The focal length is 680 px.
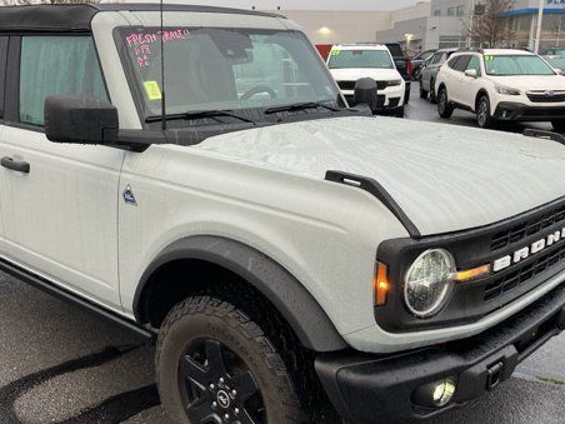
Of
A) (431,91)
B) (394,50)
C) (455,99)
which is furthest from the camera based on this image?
(394,50)

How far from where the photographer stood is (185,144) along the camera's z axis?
9.23ft

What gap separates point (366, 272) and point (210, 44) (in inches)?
69.1

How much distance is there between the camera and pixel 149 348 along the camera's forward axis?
4.06m

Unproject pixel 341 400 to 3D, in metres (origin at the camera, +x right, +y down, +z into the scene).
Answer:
(0.19, 0.61, 2.18)

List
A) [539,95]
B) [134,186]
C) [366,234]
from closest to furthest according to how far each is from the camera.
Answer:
[366,234], [134,186], [539,95]

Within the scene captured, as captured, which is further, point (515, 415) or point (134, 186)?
point (515, 415)

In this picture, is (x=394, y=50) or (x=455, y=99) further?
(x=394, y=50)

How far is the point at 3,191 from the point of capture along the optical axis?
11.9ft

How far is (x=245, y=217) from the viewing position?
7.96 feet

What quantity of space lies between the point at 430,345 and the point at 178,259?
39.4 inches

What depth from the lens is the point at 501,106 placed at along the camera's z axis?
544 inches

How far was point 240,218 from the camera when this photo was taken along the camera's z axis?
244 centimetres

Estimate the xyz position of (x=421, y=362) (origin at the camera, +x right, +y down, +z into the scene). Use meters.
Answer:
(0.46, 0.49, 2.23)

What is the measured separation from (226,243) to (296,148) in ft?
1.85

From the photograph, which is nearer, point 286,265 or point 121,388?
point 286,265

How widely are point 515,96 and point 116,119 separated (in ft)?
40.6

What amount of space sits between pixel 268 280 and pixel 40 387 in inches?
73.5

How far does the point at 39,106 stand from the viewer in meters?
3.46

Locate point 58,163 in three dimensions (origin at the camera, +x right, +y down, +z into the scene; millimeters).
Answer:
(-1075, -234, 3200)

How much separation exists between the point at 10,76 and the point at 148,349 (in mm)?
1751

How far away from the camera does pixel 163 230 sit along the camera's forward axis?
271 cm

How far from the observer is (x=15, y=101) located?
3600 millimetres
